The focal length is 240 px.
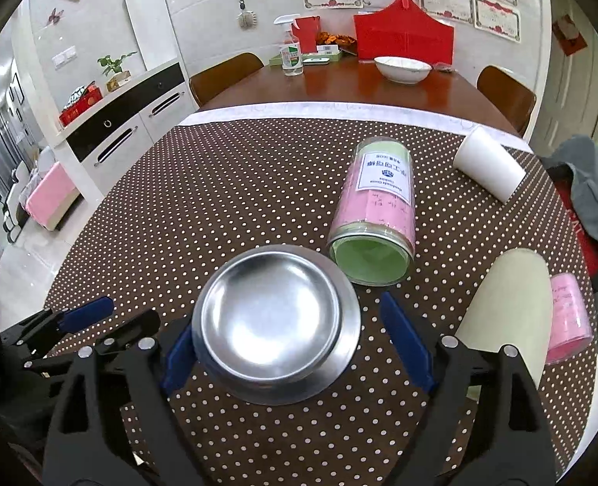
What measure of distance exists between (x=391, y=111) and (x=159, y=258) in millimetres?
448

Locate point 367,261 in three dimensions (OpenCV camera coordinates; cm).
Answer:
(5.2, 1.4, 17.7)

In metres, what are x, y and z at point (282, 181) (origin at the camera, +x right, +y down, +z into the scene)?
(-0.020, -0.077, 0.291)

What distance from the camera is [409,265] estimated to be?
158mm

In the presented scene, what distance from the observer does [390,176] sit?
0.573 feet

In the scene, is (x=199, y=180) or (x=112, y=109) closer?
(x=199, y=180)

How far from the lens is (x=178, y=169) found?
35.5 centimetres

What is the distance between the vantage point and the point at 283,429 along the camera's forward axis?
13.5 centimetres

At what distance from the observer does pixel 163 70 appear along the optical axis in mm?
962

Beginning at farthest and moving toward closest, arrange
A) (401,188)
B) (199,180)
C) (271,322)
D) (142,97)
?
(142,97), (199,180), (401,188), (271,322)

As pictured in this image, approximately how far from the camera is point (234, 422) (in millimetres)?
140

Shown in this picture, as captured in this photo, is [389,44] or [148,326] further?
[389,44]

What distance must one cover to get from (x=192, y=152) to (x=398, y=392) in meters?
0.454

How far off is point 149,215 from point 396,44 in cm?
101.1

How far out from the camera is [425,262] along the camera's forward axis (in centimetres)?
19.8

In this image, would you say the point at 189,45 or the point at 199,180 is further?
the point at 189,45

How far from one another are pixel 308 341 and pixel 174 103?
158.0 centimetres

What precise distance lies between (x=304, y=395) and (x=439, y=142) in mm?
387

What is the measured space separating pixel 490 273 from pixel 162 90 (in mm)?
1579

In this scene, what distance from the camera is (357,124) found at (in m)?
0.359

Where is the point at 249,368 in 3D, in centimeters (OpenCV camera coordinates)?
(-1.6, 4.2, 7.1)

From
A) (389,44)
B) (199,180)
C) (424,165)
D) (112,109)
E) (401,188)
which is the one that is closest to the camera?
(401,188)

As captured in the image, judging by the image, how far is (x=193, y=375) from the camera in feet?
0.544
